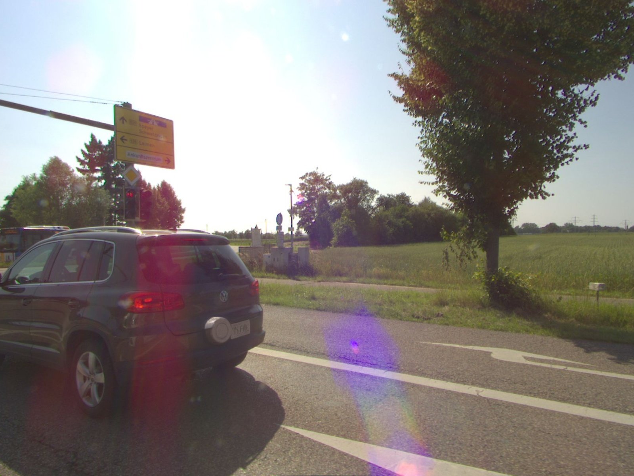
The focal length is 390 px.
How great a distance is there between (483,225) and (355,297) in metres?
3.90

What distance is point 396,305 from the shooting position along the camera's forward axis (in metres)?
9.92

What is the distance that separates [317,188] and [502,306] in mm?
64257

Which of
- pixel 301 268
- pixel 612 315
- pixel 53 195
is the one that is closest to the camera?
pixel 612 315

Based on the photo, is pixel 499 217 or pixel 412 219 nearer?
pixel 499 217

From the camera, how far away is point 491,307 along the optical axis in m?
8.95

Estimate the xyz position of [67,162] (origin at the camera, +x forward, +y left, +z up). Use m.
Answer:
(47.88, 30.42, 8.83)

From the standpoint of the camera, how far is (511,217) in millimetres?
8779

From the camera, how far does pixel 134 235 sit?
368cm

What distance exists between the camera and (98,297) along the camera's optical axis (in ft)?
11.5

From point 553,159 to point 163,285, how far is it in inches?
348

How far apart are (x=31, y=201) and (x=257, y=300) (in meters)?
49.2

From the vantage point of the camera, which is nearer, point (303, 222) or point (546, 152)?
point (546, 152)

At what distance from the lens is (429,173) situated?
10.2 metres

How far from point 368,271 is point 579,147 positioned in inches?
414

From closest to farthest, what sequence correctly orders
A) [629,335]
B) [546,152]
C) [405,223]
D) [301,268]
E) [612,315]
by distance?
[629,335], [612,315], [546,152], [301,268], [405,223]

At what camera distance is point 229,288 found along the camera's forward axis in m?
3.83

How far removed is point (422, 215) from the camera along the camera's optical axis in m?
59.2

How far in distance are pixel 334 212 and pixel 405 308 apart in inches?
1587

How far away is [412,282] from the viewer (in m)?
14.9

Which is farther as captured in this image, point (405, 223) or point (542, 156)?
point (405, 223)

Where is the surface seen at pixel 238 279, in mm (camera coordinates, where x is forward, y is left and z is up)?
(4083, 818, -413)

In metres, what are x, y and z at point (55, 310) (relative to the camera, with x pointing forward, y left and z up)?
(3.93, 2.63, -0.70)
